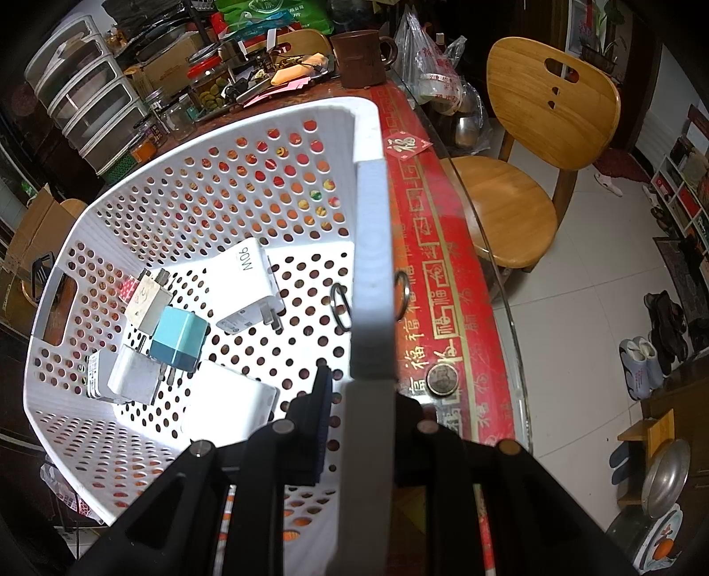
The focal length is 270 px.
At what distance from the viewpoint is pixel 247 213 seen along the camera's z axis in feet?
0.660

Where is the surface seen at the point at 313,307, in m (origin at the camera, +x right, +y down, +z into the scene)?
(-0.028, 0.002, 0.202)

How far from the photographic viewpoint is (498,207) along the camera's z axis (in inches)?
25.79

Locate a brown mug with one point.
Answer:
[359, 58]

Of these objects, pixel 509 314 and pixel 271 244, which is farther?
pixel 271 244

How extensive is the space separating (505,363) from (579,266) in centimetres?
121.8

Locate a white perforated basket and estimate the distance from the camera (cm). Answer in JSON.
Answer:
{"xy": [222, 186], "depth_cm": 17.5}

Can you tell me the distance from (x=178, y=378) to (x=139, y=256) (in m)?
0.158

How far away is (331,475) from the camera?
14.6 centimetres

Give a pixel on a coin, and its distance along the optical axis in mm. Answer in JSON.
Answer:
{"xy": [442, 380], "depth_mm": 166}

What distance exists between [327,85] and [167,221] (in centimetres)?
44.7

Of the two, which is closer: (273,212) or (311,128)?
(311,128)

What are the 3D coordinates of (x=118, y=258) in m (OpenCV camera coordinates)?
(-0.262, -0.052, 0.220)

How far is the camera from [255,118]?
0.424 ft

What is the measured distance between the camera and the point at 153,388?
187 millimetres

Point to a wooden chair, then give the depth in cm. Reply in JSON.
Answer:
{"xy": [532, 146], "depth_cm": 56.0}

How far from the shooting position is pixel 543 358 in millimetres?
811

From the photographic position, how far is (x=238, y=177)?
0.168 metres

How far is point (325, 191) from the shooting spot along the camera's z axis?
17.7cm

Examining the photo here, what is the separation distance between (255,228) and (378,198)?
0.168 meters

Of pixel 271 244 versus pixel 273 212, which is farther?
pixel 271 244
